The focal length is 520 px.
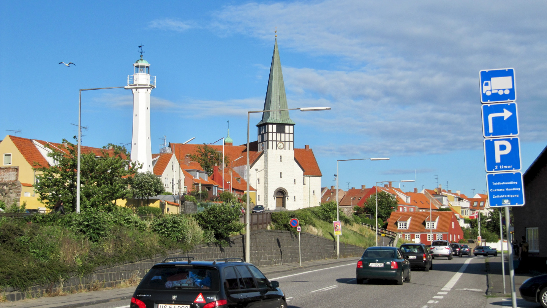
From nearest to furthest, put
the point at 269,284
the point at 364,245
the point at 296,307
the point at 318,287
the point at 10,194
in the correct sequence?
1. the point at 269,284
2. the point at 296,307
3. the point at 318,287
4. the point at 10,194
5. the point at 364,245

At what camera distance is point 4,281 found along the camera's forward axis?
12992mm

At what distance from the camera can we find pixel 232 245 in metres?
26.2

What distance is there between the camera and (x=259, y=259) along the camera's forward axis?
96.8 feet

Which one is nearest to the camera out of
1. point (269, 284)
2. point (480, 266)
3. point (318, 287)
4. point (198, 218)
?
point (269, 284)

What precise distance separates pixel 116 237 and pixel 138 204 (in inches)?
1469

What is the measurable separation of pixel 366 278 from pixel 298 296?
4.63 m

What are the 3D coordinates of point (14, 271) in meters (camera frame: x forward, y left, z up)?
(13.35, 6.67, -3.03)

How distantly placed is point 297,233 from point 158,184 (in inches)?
940

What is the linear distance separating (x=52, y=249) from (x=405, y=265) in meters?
12.2

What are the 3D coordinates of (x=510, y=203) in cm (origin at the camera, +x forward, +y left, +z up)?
(793, -362, -75)

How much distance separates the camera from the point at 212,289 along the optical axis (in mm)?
7340

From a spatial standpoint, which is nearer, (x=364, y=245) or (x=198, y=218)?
(x=198, y=218)

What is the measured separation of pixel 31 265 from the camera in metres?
14.1

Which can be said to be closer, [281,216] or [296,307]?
[296,307]

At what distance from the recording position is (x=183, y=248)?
70.3 feet

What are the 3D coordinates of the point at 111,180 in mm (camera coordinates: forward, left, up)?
(36500, 11404, -1858)

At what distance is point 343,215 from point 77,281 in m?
44.3

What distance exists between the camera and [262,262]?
30.0 metres

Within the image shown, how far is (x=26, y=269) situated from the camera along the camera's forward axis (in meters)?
13.8

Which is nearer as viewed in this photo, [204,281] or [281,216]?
[204,281]

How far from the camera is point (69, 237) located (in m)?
16.4

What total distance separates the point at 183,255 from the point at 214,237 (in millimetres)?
3609
